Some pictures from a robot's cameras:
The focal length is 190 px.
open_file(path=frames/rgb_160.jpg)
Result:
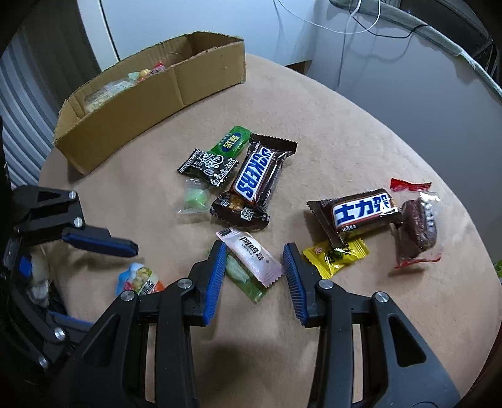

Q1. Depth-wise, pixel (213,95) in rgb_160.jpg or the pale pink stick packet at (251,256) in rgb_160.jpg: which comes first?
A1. The pale pink stick packet at (251,256) in rgb_160.jpg

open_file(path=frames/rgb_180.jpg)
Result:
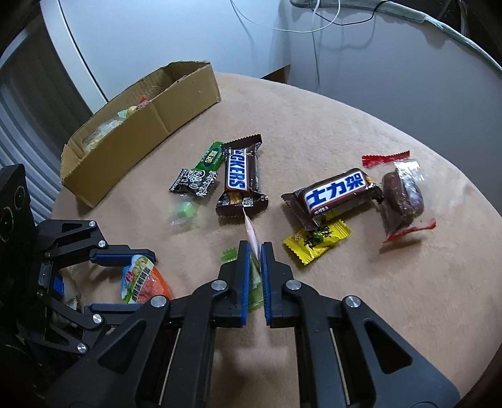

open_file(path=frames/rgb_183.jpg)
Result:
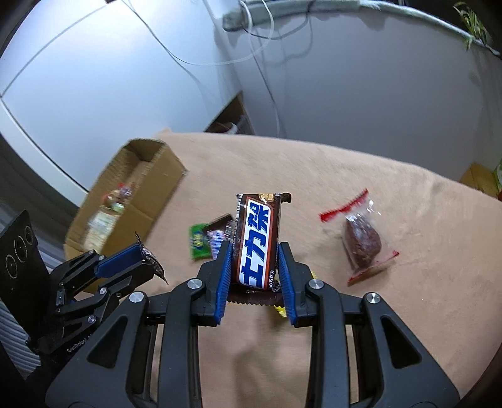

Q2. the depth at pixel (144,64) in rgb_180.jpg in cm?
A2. 30 centimetres

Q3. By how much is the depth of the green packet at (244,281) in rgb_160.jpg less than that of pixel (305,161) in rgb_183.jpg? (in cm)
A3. 12 centimetres

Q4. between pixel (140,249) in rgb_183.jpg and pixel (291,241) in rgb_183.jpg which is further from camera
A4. Pixel (291,241) in rgb_183.jpg

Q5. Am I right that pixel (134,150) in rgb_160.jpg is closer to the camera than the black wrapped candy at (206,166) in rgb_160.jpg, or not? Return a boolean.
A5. False

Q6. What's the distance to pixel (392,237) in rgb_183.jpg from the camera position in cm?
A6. 16 centimetres

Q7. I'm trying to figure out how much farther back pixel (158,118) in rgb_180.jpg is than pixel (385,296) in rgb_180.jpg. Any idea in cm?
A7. 10 centimetres

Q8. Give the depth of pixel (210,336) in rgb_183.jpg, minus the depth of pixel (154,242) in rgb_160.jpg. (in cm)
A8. 3 centimetres

